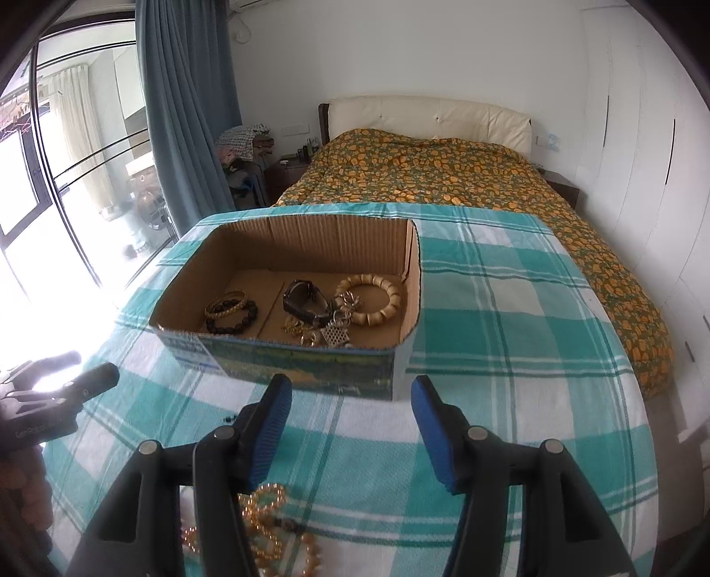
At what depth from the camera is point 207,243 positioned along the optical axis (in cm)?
35.6

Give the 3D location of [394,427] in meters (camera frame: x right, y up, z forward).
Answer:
(0.041, -0.112, 0.236)

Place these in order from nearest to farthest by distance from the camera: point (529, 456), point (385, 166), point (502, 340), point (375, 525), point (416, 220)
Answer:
point (529, 456)
point (375, 525)
point (502, 340)
point (416, 220)
point (385, 166)

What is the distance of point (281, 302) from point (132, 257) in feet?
9.592

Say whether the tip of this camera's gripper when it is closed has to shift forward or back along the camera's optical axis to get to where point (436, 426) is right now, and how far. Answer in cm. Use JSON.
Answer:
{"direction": "back", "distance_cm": 4.5}

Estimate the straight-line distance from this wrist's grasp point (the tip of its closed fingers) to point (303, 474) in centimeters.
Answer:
14.4

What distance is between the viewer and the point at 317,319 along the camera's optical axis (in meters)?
0.310

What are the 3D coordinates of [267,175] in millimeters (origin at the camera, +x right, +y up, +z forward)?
(-721, 1144, 2106)

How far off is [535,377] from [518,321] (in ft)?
0.276

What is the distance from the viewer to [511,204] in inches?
46.35

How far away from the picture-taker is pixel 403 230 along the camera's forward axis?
331 millimetres

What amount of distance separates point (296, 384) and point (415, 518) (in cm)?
17.1

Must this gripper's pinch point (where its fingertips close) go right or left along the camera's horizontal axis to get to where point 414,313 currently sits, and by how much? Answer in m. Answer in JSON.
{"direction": "right", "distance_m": 0.054}

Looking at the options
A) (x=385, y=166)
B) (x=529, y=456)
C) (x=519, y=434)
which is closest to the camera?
(x=529, y=456)

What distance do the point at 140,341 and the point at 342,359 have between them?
1.155ft

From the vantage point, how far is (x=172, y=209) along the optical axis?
1.393 m

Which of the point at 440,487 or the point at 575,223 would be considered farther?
the point at 575,223

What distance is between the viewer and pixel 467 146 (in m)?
1.593

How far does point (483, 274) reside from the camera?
0.377 meters

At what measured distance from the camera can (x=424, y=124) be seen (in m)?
1.635

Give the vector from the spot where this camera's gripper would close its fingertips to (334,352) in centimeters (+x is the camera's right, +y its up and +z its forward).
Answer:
(-1.3, 0.2, 7.7)

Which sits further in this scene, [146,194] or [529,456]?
[146,194]

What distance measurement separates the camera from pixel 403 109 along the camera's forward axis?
5.284 ft

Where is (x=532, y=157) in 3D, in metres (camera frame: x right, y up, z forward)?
(1.585, 1.305, 1.711)

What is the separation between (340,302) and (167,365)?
25.3 centimetres

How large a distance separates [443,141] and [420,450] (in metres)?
2.030

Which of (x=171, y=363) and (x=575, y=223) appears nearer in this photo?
(x=171, y=363)
